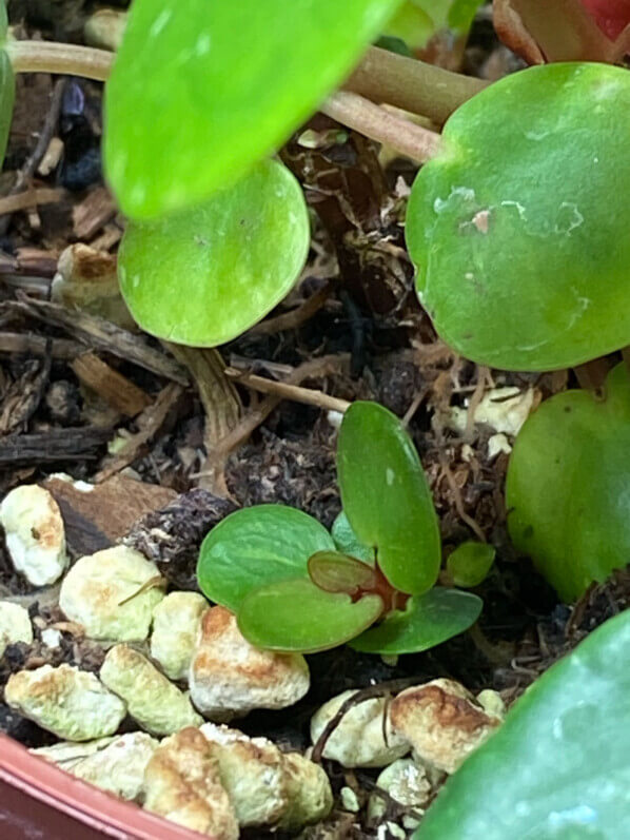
[request] If I'm looking through this camera, how far away is the dark green leaf seen at (388, 496)?
[reply] Close to 0.155 m.
[request] How far is the green round leaf seen at (217, 259) from the wood chip seen at (103, 337)?
[reply] ~0.044 m
[request] Which is at a greater distance from the camera, pixel (314, 428) or the small green sprout seen at (347, 561)?
[reply] My answer is pixel (314, 428).
[request] Quick one: how much further out is the wood chip seen at (103, 337) than the white pumice stone seen at (269, 781)?
[reply] The wood chip seen at (103, 337) is 0.049 m farther back.
[request] Is the green round leaf seen at (217, 259) nearer than 0.2 m to the camera or not?
[reply] Yes.
[request] From the camera, how far is pixel (266, 235)?
[reply] Roughly 0.154 m.
